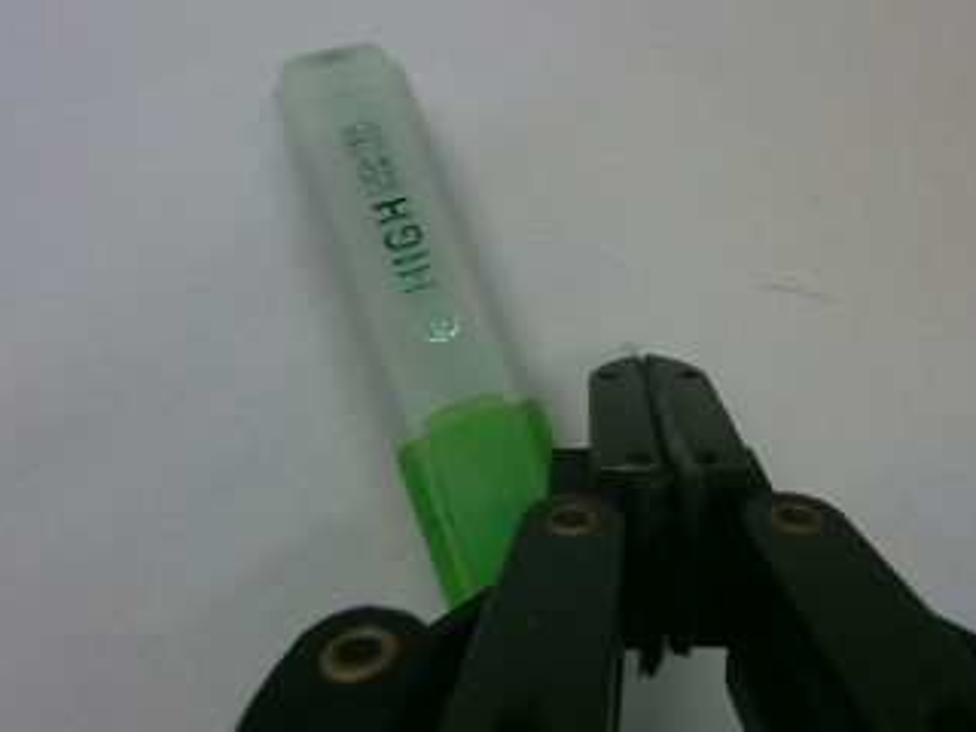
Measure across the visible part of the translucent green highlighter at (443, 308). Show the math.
True size ≈ 2.3 cm
Edge pixels: (366, 335), (490, 292)
Size in the image = √((490 − 366)² + (335 − 292)²) = 131 px
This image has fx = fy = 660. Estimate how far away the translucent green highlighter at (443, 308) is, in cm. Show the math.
Distance from the camera = focal length × true size ÷ size in the image = 660 × 2.3 ÷ 131 = 11.6 cm
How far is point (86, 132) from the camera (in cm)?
12.9
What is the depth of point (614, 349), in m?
0.123
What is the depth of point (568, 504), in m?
0.071
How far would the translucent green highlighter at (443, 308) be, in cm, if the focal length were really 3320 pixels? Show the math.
Distance from the camera = focal length × true size ÷ size in the image = 3320 × 2.3 ÷ 131 = 58.3 cm
